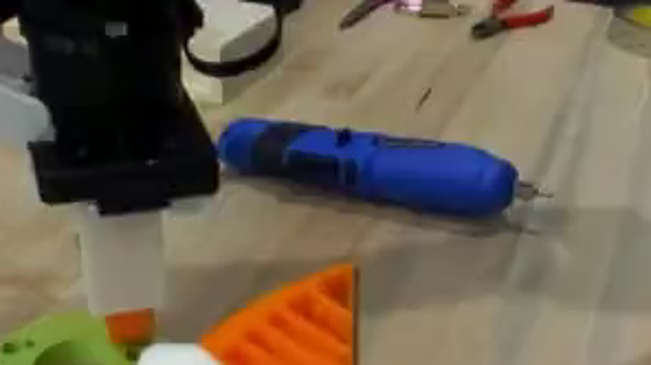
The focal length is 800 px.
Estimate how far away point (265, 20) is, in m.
0.705
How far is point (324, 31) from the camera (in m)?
0.831
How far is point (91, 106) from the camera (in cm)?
28.7
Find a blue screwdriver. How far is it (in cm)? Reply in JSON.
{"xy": [370, 163], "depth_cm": 52.2}
